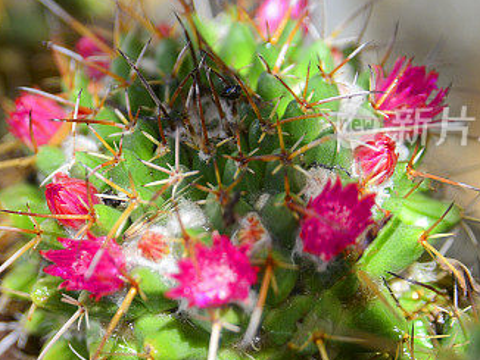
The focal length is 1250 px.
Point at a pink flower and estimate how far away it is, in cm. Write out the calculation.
Pixel: (214, 274)
Edge pixels: (167, 294), (248, 260)
Apparent size = √((248 − 167)² + (294 − 260)²) = 88 px
True size ≈ 1.3 cm
Distance = focal length × true size / apparent size = 1250 × 1.3 / 88 = 18.5 cm
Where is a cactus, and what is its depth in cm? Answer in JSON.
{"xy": [224, 228], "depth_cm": 19.6}
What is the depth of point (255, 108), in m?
0.200
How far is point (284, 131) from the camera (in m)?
0.203
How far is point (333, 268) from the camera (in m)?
0.197
